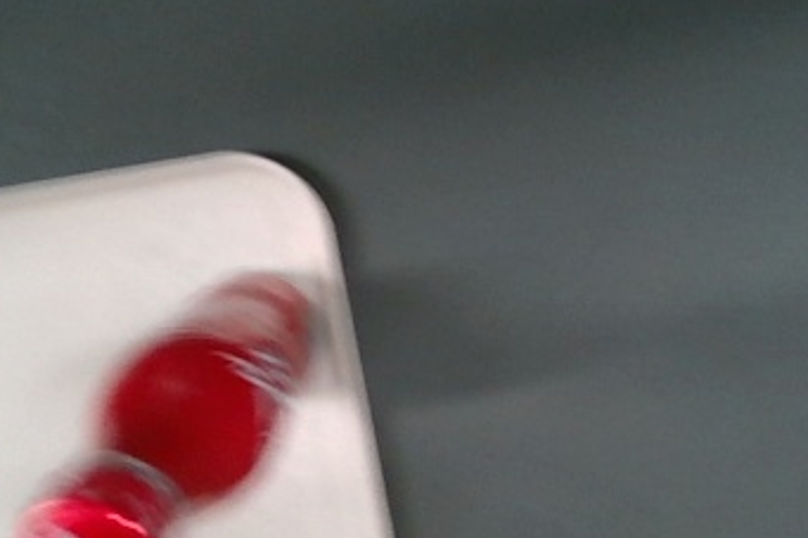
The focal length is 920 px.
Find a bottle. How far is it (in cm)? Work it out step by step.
Position in the image: (193, 411)
Edges: (112, 384), (223, 494)
Span in pixels = sqrt((223 - 112)^2 + (494 - 384)^2) = 156 px
True span: about 4.4 cm
Distance from the camera = focal length * true span / span in pixels = 920 * 4.4 / 156 = 25.9 cm
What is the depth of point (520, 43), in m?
0.345
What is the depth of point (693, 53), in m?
0.348
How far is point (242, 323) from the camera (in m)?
0.296
